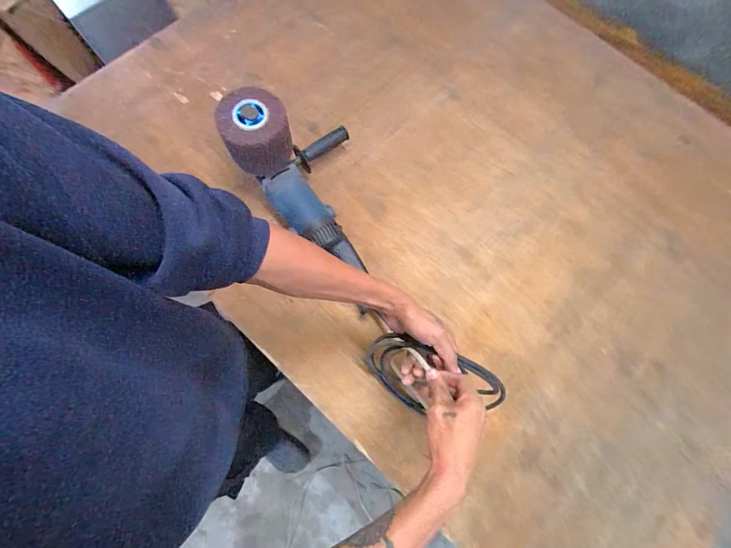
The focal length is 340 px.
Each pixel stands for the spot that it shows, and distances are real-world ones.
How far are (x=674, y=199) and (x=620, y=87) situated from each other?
1.180 feet

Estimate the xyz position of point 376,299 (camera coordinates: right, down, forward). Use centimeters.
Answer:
(1.5, 3.5, 47.2)

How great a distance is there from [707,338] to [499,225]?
0.469 m

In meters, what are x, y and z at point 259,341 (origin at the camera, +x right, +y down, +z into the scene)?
(-0.202, 0.129, 0.659)

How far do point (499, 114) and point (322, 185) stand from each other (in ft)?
1.612

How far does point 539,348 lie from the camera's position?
67.6 cm

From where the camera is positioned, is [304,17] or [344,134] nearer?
[344,134]

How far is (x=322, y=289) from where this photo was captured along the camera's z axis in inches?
17.14

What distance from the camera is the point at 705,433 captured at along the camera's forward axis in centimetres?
64.0

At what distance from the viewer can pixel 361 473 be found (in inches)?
48.23

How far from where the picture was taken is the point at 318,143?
2.355 ft

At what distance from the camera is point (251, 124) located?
0.574 meters

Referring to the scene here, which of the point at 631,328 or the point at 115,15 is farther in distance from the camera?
the point at 115,15

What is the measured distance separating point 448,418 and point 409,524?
118 mm

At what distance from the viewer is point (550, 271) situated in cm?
73.0

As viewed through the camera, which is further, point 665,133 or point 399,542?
point 665,133

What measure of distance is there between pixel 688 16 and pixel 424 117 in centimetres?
80.4

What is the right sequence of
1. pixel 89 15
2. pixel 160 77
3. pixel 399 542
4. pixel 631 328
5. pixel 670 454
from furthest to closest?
pixel 89 15 → pixel 160 77 → pixel 631 328 → pixel 670 454 → pixel 399 542

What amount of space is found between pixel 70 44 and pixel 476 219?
4.777 ft

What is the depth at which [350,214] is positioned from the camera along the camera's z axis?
2.437ft

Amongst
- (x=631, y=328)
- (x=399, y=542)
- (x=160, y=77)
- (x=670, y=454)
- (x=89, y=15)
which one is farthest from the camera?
(x=89, y=15)

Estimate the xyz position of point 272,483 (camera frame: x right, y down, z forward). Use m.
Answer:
(-0.326, 0.736, 1.220)

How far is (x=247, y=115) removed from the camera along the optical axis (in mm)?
573
